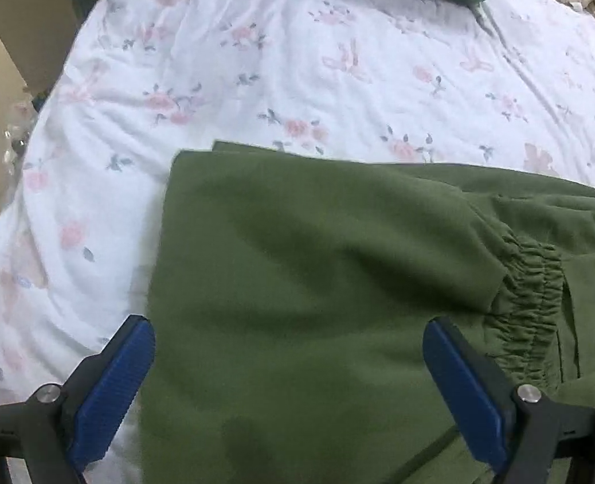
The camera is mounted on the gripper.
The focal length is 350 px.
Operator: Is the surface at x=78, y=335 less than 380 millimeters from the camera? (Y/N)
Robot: Y
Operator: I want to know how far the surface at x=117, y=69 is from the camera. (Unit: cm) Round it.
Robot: 25 centimeters
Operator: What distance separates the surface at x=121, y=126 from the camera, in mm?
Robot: 233 millimeters
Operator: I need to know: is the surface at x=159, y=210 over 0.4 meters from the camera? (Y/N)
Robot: N
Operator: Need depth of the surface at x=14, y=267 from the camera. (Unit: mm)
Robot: 176 millimeters
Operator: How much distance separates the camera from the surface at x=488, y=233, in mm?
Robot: 154 millimeters
